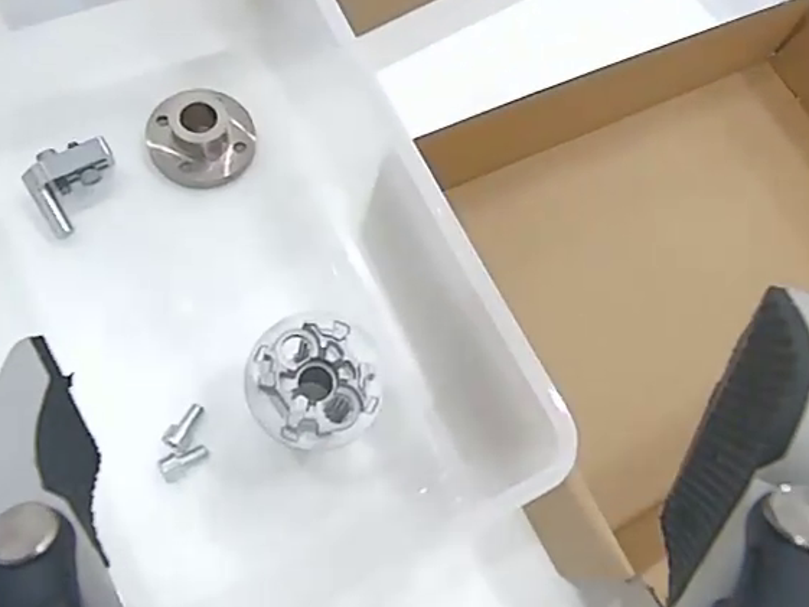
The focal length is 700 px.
### How far from the bracket at (x=62, y=180) is the bolt at (x=183, y=427), in centimetres? No need to be exact.
~13 centimetres.

### Can I get the width of the hub, in centimetres? No need to be exact.
~6 centimetres.

### How wide is the disc, for grasping purposes, in centimetres? No need to be exact.
~6 centimetres.

### The disc at (x=315, y=385) to the hub at (x=201, y=142), how far, in centimetres? No need to be exact.
~14 centimetres.

